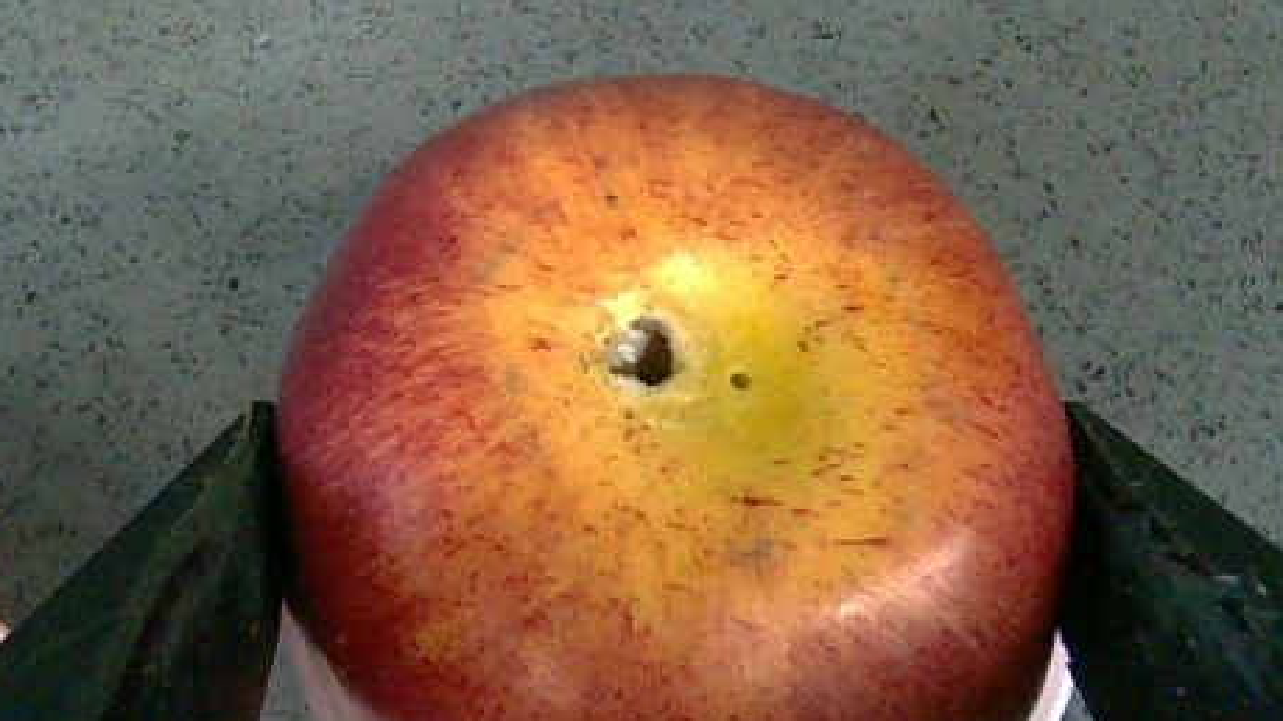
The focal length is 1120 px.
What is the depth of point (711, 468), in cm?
8.1
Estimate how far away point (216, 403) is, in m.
0.21
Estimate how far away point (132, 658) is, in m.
0.07
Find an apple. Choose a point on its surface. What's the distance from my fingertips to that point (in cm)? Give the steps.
Where the fingertips would meet: pixel (646, 447), depth ≈ 10.2 cm
Apple: pixel (677, 454), depth ≈ 8.1 cm
Ahead = object depth − fingertip depth = 8.1 − 10.2 = -2.1 cm
Right of the fingertips ≈ 0.0 cm
Down from the fingertips ≈ -0.4 cm
Total distance = √(ahead² + right² + down²) = √((-2.1)² + 0.0² + (-0.4)²) = 2.1 cm
